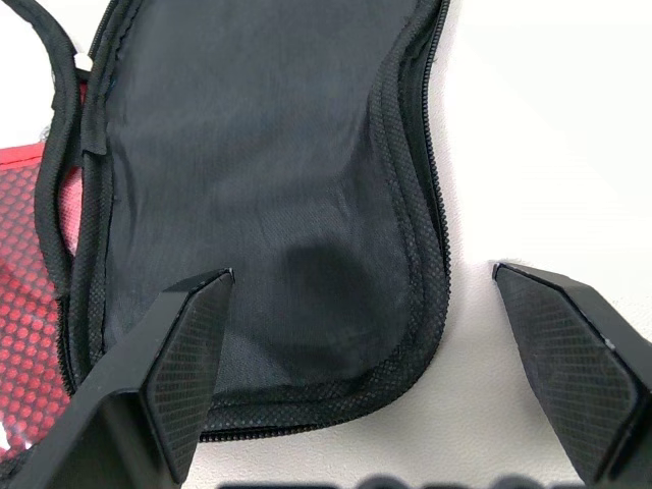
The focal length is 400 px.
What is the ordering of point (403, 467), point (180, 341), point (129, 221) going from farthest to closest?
point (129, 221) → point (403, 467) → point (180, 341)

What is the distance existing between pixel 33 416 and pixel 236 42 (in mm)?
161

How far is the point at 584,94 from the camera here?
0.12m

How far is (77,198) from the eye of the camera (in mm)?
166

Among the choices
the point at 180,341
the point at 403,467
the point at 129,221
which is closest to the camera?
the point at 180,341

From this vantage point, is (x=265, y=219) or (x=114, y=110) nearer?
(x=265, y=219)

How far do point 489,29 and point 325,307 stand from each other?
107 millimetres

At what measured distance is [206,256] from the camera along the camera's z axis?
0.414ft

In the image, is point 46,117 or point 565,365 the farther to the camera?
point 46,117

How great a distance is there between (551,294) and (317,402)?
0.06 meters

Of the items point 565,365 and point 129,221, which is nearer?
point 565,365

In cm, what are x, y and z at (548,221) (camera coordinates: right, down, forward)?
(6.2, -0.6, 10.7)

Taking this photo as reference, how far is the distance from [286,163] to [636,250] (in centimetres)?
10.1

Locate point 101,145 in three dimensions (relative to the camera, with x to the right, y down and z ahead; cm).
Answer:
(-9.4, -4.2, 17.1)

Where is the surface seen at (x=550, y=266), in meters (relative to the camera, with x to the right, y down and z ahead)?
(0.060, 0.006, 0.105)

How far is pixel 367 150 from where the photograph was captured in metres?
0.12

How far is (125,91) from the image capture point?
18.6 centimetres

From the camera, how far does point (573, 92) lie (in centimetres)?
11.7

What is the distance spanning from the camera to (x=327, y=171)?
0.13 m

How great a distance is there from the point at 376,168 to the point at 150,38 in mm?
151

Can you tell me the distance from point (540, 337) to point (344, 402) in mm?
49

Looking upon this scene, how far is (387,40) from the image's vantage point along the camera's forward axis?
137 millimetres

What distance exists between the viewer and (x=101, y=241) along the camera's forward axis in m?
0.16
